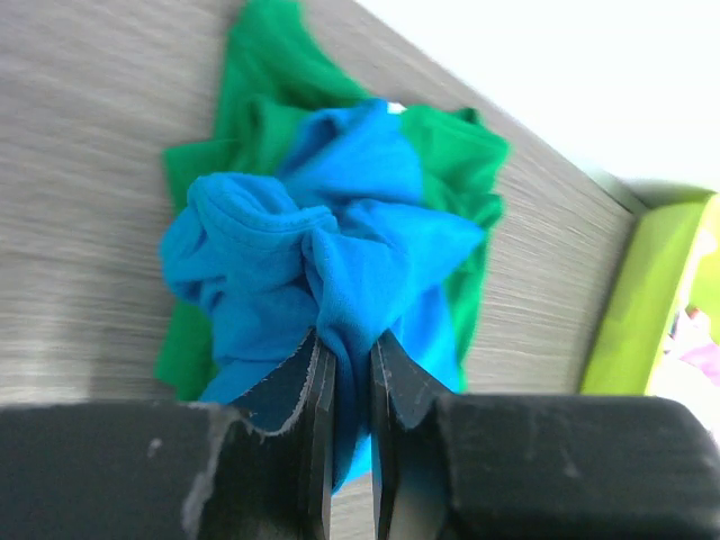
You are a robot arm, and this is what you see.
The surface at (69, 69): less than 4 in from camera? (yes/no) no
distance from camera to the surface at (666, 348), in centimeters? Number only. 64.4
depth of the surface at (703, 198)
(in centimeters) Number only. 55.7
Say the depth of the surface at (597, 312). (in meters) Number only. 0.556
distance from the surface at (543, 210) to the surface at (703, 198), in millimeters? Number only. 285
